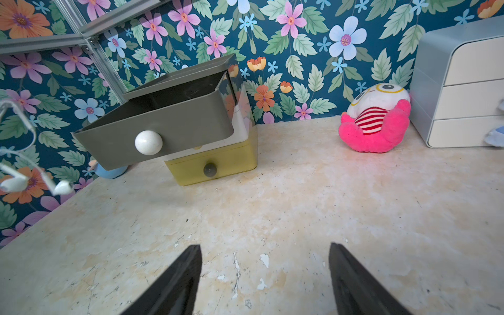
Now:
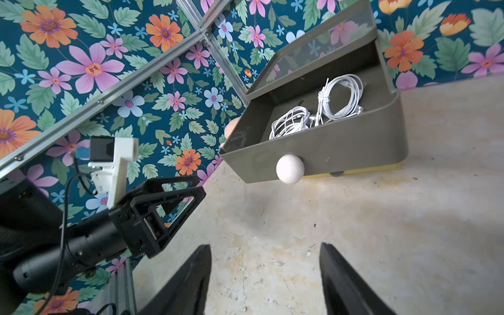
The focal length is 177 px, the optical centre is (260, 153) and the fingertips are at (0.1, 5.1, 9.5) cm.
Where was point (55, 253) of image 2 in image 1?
out of view
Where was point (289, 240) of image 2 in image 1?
[159, 240]
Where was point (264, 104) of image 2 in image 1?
[145, 108]
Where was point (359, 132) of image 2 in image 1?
[199, 111]
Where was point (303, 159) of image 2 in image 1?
[161, 136]
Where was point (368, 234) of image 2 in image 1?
[228, 215]
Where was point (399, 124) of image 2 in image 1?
[222, 108]
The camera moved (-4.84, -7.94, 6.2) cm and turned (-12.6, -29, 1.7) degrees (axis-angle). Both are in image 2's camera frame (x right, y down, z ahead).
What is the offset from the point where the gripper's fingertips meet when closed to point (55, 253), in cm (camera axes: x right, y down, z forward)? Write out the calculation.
In image 1: out of view, so can't triangulate
Depth by eye: about 20.3 cm
Right of the camera: about -23.6 cm
Down from the camera: about 10.7 cm
Offset = (right, down, depth) - fingertips = (-23.6, 10.7, 20.3) - (0.1, 5.1, 9.5) = (-23.7, 5.6, 10.8) cm
Would closing now pinch that exact spot? no
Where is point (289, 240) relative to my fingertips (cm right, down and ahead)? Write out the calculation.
In image 1: (159, 240)
Lens distortion: small
With the camera's turn undone = (159, 240) rotated by (12.6, 29, -1.7) degrees = (263, 189)
Parallax in y = 189 - 240 = -51 px
Pixels from centre = 189 - 153 = 36 px
Depth = (focal length * move down - pixels from centre * move ahead) / parallax = (177 * (-7.94) - 36 * 6.2) / (-51) = (-1405.38 - 223.2) / (-51) = -1628.58 / (-51) = 31.9 cm
Right of the camera: about 5.3 cm
Down from the camera: about 14.8 cm
Offset = (right, down, depth) - fingertips = (5.3, 14.8, 31.9) - (0.1, 5.1, 9.5) = (5.2, 9.7, 22.4) cm
Would closing now pinch that exact spot? no
